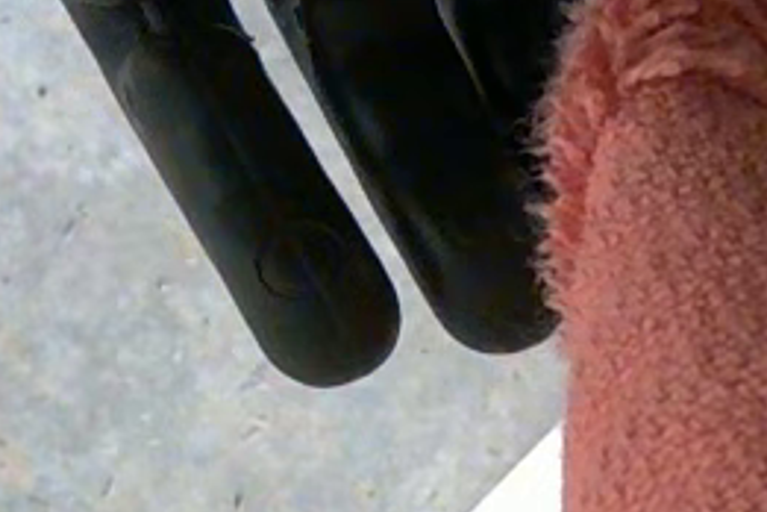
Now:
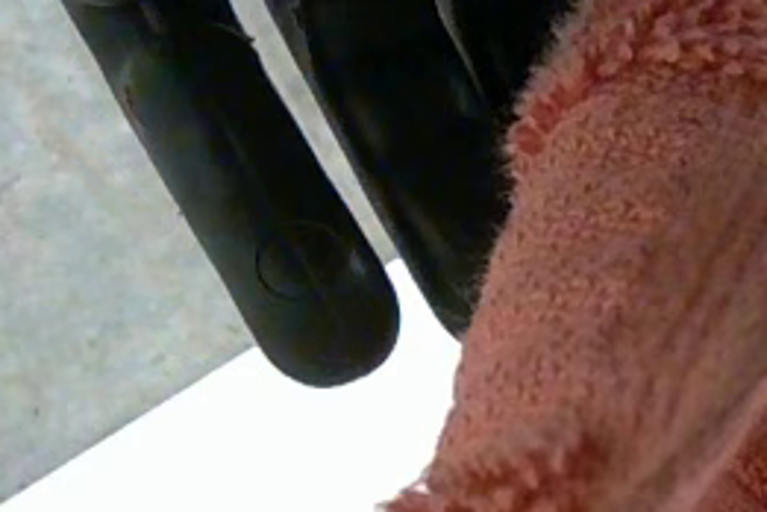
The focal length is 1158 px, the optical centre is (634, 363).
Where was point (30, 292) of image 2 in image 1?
[308, 459]
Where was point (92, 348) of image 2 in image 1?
[372, 499]
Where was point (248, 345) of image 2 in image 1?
[510, 465]
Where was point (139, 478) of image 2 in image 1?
out of view
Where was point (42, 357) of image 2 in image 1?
out of view
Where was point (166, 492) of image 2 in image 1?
out of view
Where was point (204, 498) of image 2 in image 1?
out of view
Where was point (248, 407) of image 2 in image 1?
out of view
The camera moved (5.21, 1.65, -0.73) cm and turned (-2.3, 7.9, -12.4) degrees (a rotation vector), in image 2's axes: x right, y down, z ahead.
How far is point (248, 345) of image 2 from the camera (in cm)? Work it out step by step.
Match in image 1: (510, 465)
Lens distortion: small
Corrected for the turn = (510, 465) rotated by (2.3, -7.9, 12.4) degrees = (332, 373)
Parallax in x = 332 - 248 = 84 px
Pixels from centre = 332 - 634 = -302 px
Depth = (focal length × move right - pixels from centre × move ahead) / parallax = (1158 × 5.21 - (-302) × (-0.73)) / 84 = (6033.18 - 220.46) / 84 = 5812.72 / 84 = 69.2 cm
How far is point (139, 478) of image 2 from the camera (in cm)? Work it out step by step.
Match in image 1: out of view, so can't triangulate
Depth ≈ 56.9 cm
